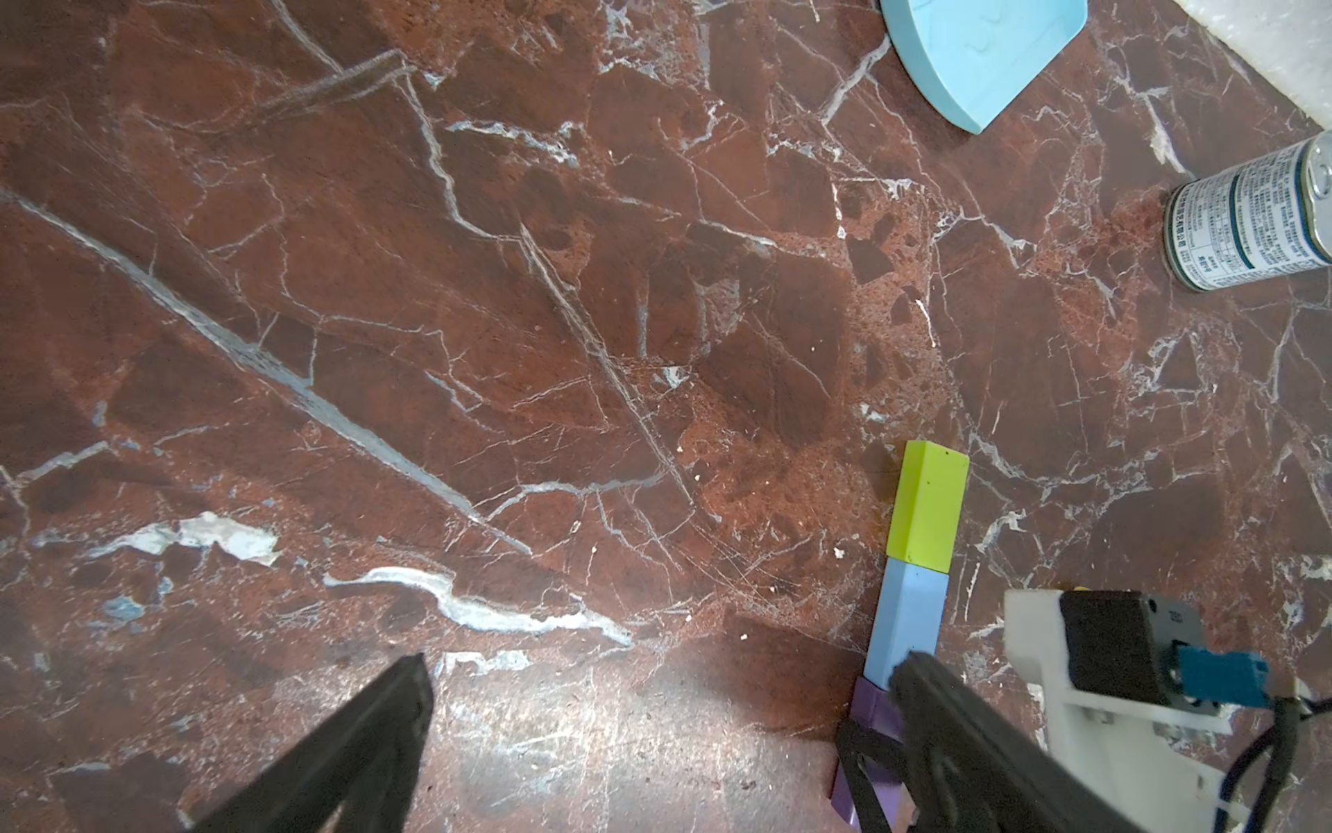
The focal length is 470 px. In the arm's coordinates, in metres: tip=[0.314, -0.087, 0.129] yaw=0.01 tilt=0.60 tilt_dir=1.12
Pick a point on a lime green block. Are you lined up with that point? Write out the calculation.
Lime green block: at (923, 533)
Going straight down, the gripper lands at: (586, 553)
Gap right in the picture: about 0.171 m
Gap up in the picture: about 0.001 m
Picture right, in the arm's axes = (cos(yaw), sin(yaw)) = (cos(0.01), sin(0.01)) = (1.000, 0.010)
Picture up, in the arm's axes = (-sin(yaw), cos(yaw)) = (-0.010, 1.000)
Move = gap right * picture right + gap up * picture up = 0.171 * (1.000, 0.010) + 0.001 * (-0.010, 1.000) = (0.171, 0.003) m
New position = tip + move = (0.314, -0.087) + (0.171, 0.003) = (0.485, -0.084) m
Length of the move = sqrt(0.171^2 + 0.003^2) = 0.171 m
Lined up (within 0.02 m)? 0.171 >= 0.02, so no
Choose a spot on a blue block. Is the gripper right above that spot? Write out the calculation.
Blue block: at (913, 594)
Going straight down, the gripper lands at: (586, 553)
Gap right in the picture: about 0.164 m
Gap up in the picture: about -0.027 m
Picture right, in the arm's axes = (cos(yaw), sin(yaw)) = (cos(0.01), sin(0.01)) = (1.000, 0.010)
Picture up, in the arm's axes = (-sin(yaw), cos(yaw)) = (-0.010, 1.000)
Move = gap right * picture right + gap up * picture up = 0.164 * (1.000, 0.010) + (-0.027) * (-0.010, 1.000) = (0.164, -0.025) m
New position = tip + move = (0.314, -0.087) + (0.164, -0.025) = (0.478, -0.112) m
Length of the move = sqrt(0.164^2 + (-0.025)^2) = 0.166 m
Lined up (within 0.02 m)? 0.166 >= 0.02, so no
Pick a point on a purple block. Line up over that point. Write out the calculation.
Purple block: at (876, 713)
Going straight down, the gripper lands at: (586, 553)
Gap right in the picture: about 0.140 m
Gap up in the picture: about -0.079 m
Picture right, in the arm's axes = (cos(yaw), sin(yaw)) = (cos(0.01), sin(0.01)) = (1.000, 0.010)
Picture up, in the arm's axes = (-sin(yaw), cos(yaw)) = (-0.010, 1.000)
Move = gap right * picture right + gap up * picture up = 0.140 * (1.000, 0.010) + (-0.079) * (-0.010, 1.000) = (0.141, -0.078) m
New position = tip + move = (0.314, -0.087) + (0.141, -0.078) = (0.455, -0.165) m
Length of the move = sqrt(0.141^2 + (-0.078)^2) = 0.161 m
Already lined up (within 0.02 m)? 0.161 >= 0.02, so no
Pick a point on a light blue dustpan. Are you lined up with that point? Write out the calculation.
Light blue dustpan: at (973, 47)
Going straight down, the gripper lands at: (586, 553)
Gap right in the picture: about 0.226 m
Gap up in the picture: about 0.266 m
Picture right, in the arm's axes = (cos(yaw), sin(yaw)) = (cos(0.01), sin(0.01)) = (1.000, 0.010)
Picture up, in the arm's axes = (-sin(yaw), cos(yaw)) = (-0.010, 1.000)
Move = gap right * picture right + gap up * picture up = 0.226 * (1.000, 0.010) + 0.266 * (-0.010, 1.000) = (0.223, 0.268) m
New position = tip + move = (0.314, -0.087) + (0.223, 0.268) = (0.537, 0.181) m
Length of the move = sqrt(0.223^2 + 0.268^2) = 0.349 m
Lined up (within 0.02 m)? 0.349 >= 0.02, so no
